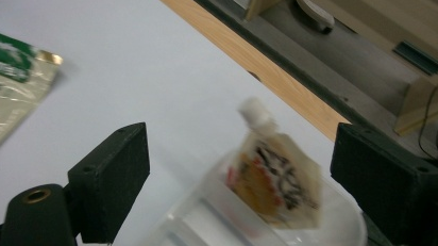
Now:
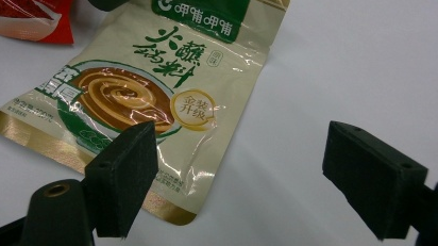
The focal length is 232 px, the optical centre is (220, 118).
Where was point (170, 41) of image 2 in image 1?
out of view
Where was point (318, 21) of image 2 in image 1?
[105, 64]
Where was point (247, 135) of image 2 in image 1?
[15, 140]
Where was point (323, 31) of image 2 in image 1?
[105, 71]
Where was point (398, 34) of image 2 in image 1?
[162, 71]
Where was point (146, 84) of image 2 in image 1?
out of view
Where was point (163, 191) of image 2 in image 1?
out of view
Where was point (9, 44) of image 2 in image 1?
out of view
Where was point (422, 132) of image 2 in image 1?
hidden
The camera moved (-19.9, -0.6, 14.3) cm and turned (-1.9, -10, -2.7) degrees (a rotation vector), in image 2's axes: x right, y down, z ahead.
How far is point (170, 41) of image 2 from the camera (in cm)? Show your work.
Match in image 1: out of view, so can't triangulate
Depth ≈ 17.3 cm
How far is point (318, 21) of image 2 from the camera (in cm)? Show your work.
Match in image 1: (105, 64)
Lens distortion: small
Without the rotation = (105, 64) rotated by (1.9, 10, 2.7) degrees = (154, 55)
Shift in x = 154 − 318 = -164 px
Pixels from centre = 154 − 220 = -66 px
Depth = (focal length × move right − pixels from centre × move ahead) ÷ shift = (232 × (-19.9) − (-66) × 14.3) ÷ (-164) = (-4616.8 − (-943.8)) ÷ (-164) = -3673 ÷ (-164) = 22.4 cm
